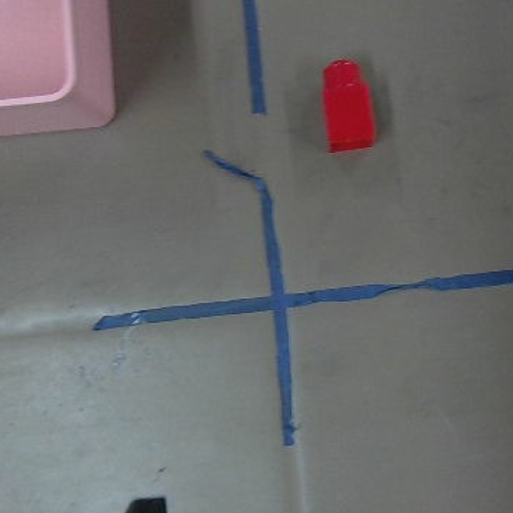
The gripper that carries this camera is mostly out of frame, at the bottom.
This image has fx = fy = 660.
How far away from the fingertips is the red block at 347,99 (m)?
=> Approximately 0.331 metres
